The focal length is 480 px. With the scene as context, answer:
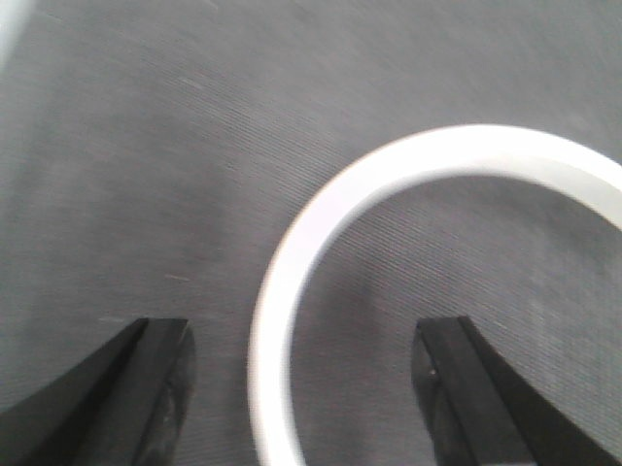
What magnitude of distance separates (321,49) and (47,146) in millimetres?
126

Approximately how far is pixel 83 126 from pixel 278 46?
9.3 cm

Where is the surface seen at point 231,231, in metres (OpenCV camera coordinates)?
(-0.027, 0.007, 0.190)

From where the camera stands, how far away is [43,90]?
21.0 centimetres

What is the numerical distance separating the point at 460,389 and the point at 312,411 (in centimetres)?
9.6

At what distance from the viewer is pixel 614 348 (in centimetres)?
17.4

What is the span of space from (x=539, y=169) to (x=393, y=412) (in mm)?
107

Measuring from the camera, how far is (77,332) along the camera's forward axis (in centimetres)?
17.7

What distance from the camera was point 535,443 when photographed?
0.070 m

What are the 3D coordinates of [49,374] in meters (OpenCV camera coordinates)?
(-0.090, 0.058, 0.172)

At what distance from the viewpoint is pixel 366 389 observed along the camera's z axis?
17.2cm

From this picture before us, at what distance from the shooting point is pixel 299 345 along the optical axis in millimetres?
176

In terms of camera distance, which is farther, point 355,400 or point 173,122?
point 173,122

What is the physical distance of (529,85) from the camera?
208 millimetres

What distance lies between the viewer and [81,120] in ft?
0.673

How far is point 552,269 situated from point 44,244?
19.8 cm

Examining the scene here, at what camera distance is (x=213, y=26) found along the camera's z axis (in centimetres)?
22.2

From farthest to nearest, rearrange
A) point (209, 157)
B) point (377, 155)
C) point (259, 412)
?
1. point (209, 157)
2. point (377, 155)
3. point (259, 412)

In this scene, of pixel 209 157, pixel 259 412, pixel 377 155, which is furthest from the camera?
pixel 209 157

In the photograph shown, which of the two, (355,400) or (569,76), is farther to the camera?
(569,76)

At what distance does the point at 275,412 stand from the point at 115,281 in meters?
0.078

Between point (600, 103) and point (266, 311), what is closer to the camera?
point (266, 311)

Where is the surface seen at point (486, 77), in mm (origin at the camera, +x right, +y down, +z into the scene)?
(83, -60, 211)
